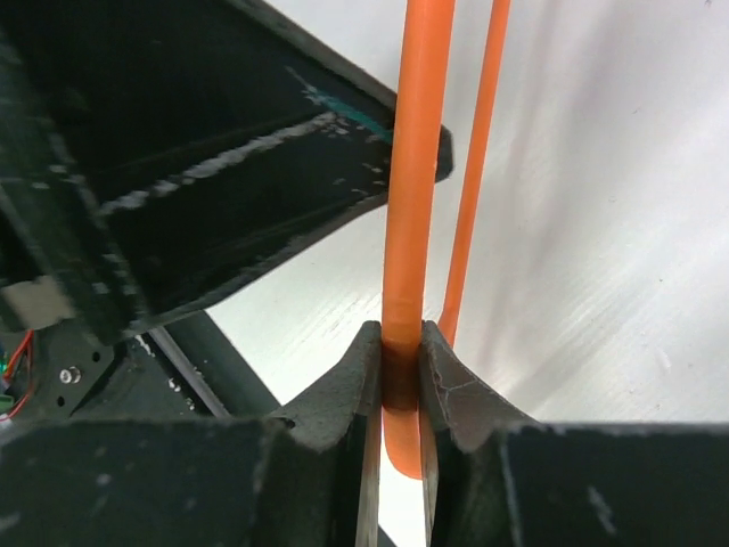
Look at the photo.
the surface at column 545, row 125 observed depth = 8.3 in.
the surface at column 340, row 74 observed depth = 3.8 in.
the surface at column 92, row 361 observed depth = 12.0 in.
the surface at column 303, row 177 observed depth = 4.1 in.
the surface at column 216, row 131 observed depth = 3.6 in.
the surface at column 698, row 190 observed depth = 7.4 in.
